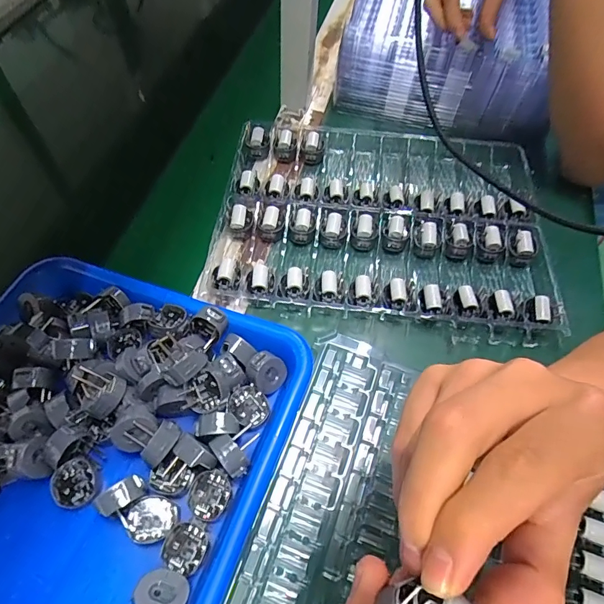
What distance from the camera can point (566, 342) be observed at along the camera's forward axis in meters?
0.329

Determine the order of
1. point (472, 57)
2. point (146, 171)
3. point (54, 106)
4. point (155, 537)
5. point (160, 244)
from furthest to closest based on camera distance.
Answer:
1. point (146, 171)
2. point (54, 106)
3. point (160, 244)
4. point (472, 57)
5. point (155, 537)

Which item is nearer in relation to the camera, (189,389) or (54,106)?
(189,389)

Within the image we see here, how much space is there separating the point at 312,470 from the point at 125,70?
951 mm

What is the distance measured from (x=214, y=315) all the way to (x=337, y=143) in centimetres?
25.0

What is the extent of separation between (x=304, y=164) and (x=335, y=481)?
303 millimetres

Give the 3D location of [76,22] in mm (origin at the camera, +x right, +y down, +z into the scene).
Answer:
(-424, -527, 795)

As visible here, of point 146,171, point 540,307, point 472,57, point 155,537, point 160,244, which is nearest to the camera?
point 155,537

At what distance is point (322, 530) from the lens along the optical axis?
256 millimetres

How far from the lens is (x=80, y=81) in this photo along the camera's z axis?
975mm

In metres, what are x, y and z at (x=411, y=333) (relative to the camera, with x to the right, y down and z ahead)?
(0.089, 0.026, 0.344)

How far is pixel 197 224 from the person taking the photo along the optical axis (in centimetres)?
56.8

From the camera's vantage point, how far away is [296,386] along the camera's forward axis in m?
0.284

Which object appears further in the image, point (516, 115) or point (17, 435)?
point (516, 115)

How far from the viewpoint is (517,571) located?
0.136 metres

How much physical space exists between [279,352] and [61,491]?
0.520ft

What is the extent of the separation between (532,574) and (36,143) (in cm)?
79.2

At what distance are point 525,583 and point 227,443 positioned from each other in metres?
0.170

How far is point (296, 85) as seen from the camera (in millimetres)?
449

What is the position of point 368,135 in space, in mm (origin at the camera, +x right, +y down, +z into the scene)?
(68, -170, 433)

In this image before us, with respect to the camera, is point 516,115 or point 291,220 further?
point 516,115

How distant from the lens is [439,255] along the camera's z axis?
0.375 m

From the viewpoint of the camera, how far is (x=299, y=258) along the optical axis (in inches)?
14.72
